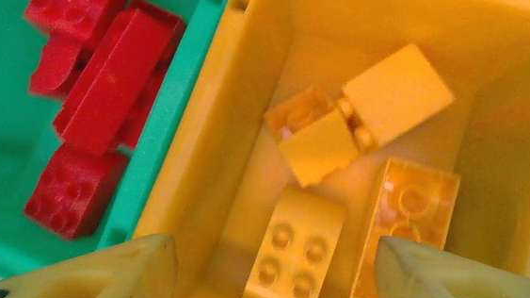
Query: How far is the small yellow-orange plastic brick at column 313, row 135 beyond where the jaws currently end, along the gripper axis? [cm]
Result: 7.7 centimetres.
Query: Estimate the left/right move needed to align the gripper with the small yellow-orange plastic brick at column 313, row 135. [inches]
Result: Right by 0.7 inches.
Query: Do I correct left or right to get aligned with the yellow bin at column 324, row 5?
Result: Right.
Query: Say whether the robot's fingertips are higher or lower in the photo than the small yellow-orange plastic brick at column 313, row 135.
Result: Lower.
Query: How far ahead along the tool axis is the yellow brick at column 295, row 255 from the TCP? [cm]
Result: 5.1 centimetres.
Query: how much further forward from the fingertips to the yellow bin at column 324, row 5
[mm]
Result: 95 millimetres.
